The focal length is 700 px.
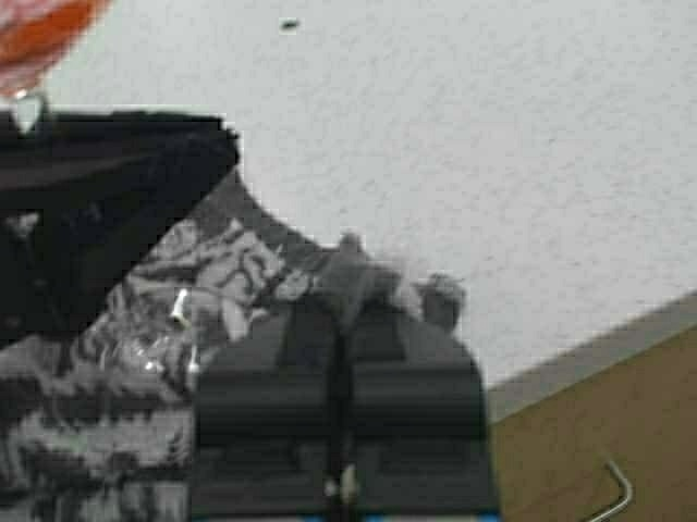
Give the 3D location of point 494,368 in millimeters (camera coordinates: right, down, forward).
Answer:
(51, 53, 300)

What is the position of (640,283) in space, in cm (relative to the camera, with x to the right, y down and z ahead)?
(11.9, 1.7, 31.1)

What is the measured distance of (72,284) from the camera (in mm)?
209

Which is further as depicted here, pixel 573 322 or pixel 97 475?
pixel 573 322

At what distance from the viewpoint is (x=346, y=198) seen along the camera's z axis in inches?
12.10

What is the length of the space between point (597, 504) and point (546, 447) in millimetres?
157

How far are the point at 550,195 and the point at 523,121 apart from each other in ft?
0.16

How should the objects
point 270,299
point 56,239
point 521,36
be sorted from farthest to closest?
point 521,36 → point 270,299 → point 56,239

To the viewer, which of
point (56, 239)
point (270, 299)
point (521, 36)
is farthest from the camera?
point (521, 36)

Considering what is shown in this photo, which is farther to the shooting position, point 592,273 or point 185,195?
point 592,273

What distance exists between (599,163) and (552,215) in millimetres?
38

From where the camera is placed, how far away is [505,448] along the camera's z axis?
378 millimetres

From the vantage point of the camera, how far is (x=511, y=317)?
0.30m

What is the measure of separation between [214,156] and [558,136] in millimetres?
171

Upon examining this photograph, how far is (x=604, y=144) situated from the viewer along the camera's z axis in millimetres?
317

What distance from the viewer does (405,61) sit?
368mm

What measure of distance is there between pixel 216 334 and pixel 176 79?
0.579ft

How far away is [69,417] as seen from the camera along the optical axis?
0.25 metres

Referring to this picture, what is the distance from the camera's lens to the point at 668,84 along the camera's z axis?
33.9cm

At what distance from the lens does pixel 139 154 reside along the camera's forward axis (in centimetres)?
20.8

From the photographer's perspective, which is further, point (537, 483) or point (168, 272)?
point (537, 483)

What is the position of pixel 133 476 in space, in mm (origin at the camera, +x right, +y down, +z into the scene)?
(-81, 78, 232)

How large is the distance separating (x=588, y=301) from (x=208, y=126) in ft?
0.59
